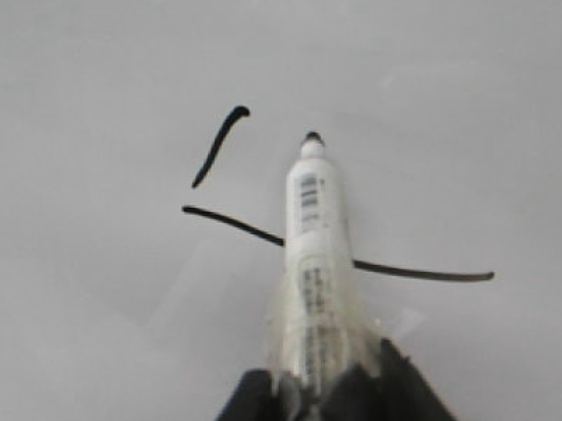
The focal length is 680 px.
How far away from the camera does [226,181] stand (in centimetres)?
24.4

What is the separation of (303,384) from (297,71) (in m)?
0.130

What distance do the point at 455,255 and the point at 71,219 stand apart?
154mm

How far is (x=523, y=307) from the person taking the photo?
8.51 inches

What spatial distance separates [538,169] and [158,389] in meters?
0.194

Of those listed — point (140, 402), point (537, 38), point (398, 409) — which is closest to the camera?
point (398, 409)

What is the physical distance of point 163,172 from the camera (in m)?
0.253

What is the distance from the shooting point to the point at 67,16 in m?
0.239

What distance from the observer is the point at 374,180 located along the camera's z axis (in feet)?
0.720

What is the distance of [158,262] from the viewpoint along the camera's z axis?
274mm

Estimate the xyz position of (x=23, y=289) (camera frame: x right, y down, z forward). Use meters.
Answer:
(-0.114, 0.035, 0.313)

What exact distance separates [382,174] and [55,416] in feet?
0.741

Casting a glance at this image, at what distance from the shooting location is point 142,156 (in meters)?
0.254

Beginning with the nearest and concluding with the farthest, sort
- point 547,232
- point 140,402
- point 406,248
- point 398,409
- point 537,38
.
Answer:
point 398,409 < point 537,38 < point 547,232 < point 406,248 < point 140,402

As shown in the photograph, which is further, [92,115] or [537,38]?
[92,115]

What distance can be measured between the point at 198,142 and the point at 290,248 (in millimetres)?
99

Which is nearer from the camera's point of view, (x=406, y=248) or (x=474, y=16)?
(x=474, y=16)

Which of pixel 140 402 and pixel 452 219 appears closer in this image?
pixel 452 219

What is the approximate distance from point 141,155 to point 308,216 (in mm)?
105

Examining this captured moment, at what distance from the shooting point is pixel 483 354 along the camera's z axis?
9.06 inches

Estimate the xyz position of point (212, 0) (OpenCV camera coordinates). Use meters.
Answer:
(-0.021, -0.064, 0.216)

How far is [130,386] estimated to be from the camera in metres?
0.315

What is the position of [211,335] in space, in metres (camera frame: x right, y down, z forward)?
(-0.028, 0.051, 0.280)
